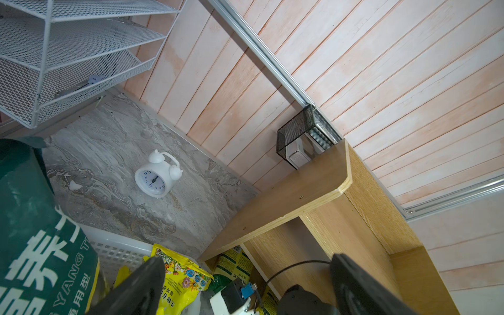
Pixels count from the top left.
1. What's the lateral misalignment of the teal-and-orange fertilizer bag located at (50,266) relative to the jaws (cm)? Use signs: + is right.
-16
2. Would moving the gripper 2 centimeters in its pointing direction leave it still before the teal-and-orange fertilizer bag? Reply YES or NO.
YES
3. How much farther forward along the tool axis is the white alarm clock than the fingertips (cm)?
30
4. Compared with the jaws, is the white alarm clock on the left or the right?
left
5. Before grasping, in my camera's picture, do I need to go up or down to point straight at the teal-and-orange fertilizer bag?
down
